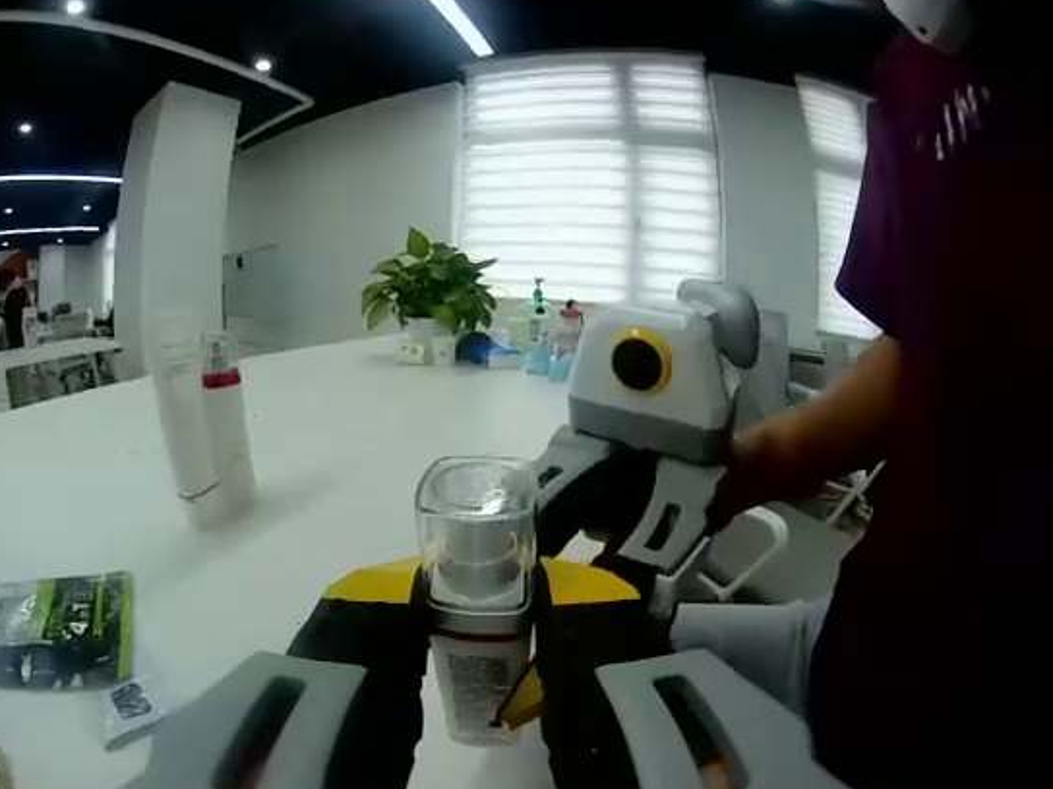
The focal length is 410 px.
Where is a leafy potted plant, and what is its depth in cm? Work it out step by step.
Position in the image: (426, 287)
Endpoints: (415, 335), (449, 247)
Size in the image = √((449 - 415)² + (335 - 247)²) = 94 px
Actual size ≈ 27.0 cm
Distance from the camera = focal length × actual size / size in the image = 410 × 27.0 / 94 = 117.8 cm
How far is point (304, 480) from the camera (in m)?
0.397
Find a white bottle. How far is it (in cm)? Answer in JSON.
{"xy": [219, 376], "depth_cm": 30.1}
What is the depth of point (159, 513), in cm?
28.4
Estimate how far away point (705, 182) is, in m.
2.012
